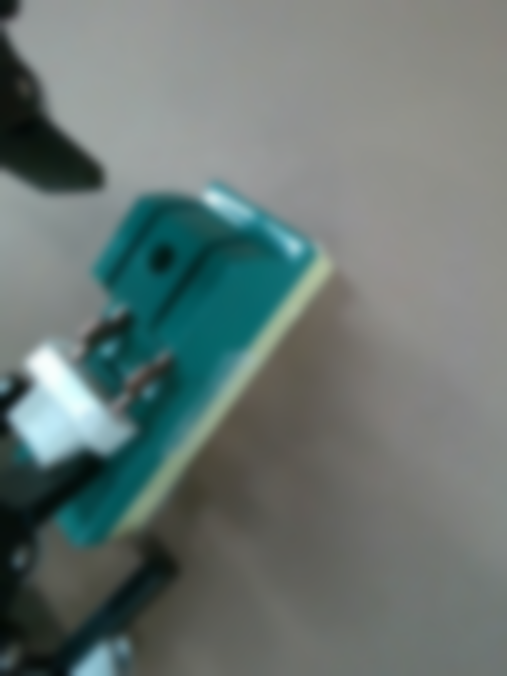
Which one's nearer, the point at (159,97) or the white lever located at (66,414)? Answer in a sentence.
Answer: Between the white lever located at (66,414) and the point at (159,97), the nearer to the camera turns out to be the white lever located at (66,414).
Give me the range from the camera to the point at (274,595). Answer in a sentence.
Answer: The range from the camera to the point at (274,595) is 13.6 centimeters.
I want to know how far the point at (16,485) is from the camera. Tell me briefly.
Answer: The scene depth at the point at (16,485) is 11.3 centimeters.
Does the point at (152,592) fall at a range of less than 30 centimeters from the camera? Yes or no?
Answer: yes
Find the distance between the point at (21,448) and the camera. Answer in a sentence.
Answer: In camera coordinates, the point at (21,448) has a depth of 14.6 centimeters.
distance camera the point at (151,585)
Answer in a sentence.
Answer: From the viewpoint of this photo, the point at (151,585) is 14.3 centimeters away.
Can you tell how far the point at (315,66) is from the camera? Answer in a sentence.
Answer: The image puts the point at (315,66) at a depth of 16.4 centimeters.
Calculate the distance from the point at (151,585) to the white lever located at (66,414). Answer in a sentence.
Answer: A straight line from the point at (151,585) to the white lever located at (66,414) would be 6.8 centimeters long.
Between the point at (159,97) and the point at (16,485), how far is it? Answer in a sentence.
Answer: The distance from the point at (16,485) to the point at (159,97) is 16.2 centimeters.
